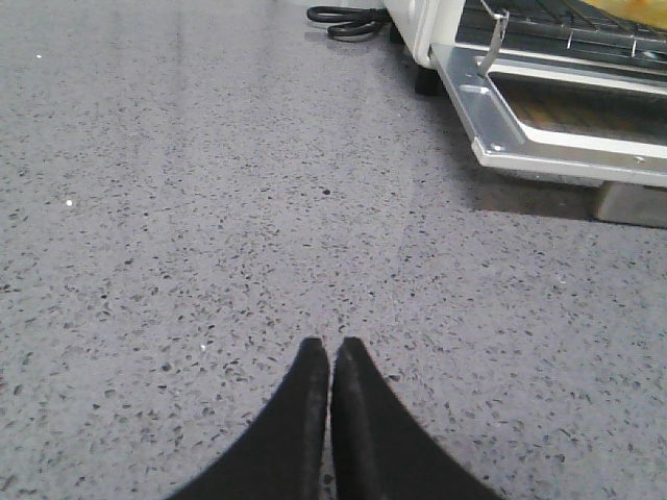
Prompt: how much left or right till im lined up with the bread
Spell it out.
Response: right two hundred three millimetres

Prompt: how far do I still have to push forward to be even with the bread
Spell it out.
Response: two hundred fifty-eight millimetres

